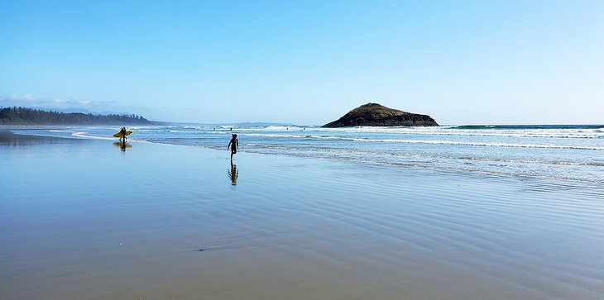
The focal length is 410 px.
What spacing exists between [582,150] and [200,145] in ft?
84.3

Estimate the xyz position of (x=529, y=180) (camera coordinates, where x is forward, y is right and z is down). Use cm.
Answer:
(1264, 711, 95)

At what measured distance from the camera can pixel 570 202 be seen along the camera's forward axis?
904 centimetres

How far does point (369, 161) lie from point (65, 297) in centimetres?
1625

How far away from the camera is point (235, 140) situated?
779 inches

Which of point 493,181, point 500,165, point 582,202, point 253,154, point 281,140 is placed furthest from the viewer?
point 281,140

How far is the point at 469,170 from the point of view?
15.2 meters

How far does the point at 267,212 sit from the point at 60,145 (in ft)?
85.4

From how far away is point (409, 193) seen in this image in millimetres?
9984

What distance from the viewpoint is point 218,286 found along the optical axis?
13.2 feet

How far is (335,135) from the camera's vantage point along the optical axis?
54.2 m

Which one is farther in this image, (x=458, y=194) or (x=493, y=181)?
(x=493, y=181)

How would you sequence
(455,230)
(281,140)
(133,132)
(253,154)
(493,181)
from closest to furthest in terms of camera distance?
1. (455,230)
2. (493,181)
3. (253,154)
4. (281,140)
5. (133,132)

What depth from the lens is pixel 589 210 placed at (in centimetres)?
812

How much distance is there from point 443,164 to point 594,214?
9615 millimetres

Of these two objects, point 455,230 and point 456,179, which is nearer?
point 455,230

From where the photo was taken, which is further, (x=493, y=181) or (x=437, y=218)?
(x=493, y=181)

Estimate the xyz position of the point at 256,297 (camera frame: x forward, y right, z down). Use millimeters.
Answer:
(3807, -424, 1391)

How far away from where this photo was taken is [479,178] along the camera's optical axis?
13.1m

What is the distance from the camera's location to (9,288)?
153 inches

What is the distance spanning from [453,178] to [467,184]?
1262mm

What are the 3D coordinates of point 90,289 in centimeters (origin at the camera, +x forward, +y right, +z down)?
(390, -203, 134)

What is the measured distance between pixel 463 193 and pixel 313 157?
38.1 ft
